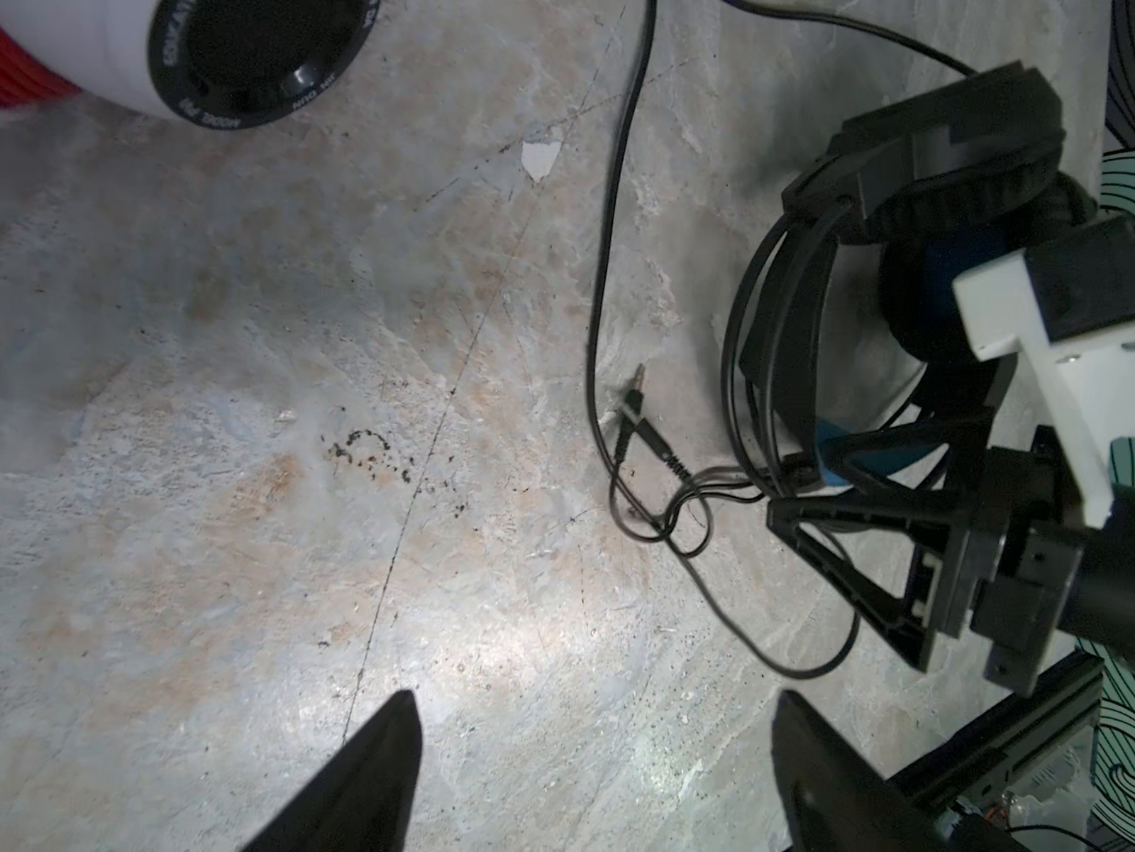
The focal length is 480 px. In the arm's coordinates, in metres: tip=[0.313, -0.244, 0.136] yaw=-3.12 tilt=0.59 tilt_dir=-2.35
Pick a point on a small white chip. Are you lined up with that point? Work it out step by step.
Small white chip: pixel (540, 158)
Where the gripper would land: (461, 544)
Gap right in the picture: about 0.036 m
Gap up in the picture: about 0.157 m
Picture right, in the arm's axes = (cos(yaw), sin(yaw)) = (cos(-3.12), sin(-3.12)) = (-1.000, -0.022)
Picture up, in the arm's axes = (-sin(yaw), cos(yaw)) = (0.022, -1.000)
Move = gap right * picture right + gap up * picture up = 0.036 * (-1.000, -0.022) + 0.157 * (0.022, -1.000) = (-0.033, -0.158) m
Target = tip + move = (0.313, -0.244) + (-0.033, -0.158) = (0.280, -0.402) m
Length of the move = sqrt((-0.033)^2 + (-0.158)^2) = 0.161 m
Lined up (within 0.02 m)? 0.161 >= 0.02, so no
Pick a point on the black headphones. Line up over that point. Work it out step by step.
Black headphones: pixel (957, 155)
Where the gripper would land: (461, 544)
Gap right in the picture: about 0.187 m
Gap up in the picture: about 0.153 m
Picture right, in the arm's axes = (cos(yaw), sin(yaw)) = (cos(-3.12), sin(-3.12)) = (-1.000, -0.022)
Picture up, in the arm's axes = (-sin(yaw), cos(yaw)) = (0.022, -1.000)
Move = gap right * picture right + gap up * picture up = 0.187 * (-1.000, -0.022) + 0.153 * (0.022, -1.000) = (-0.184, -0.157) m
Target = tip + move = (0.313, -0.244) + (-0.184, -0.157) = (0.129, -0.401) m
Length of the move = sqrt((-0.184)^2 + (-0.157)^2) = 0.242 m
Already lined up (within 0.02 m)? 0.242 >= 0.02, so no
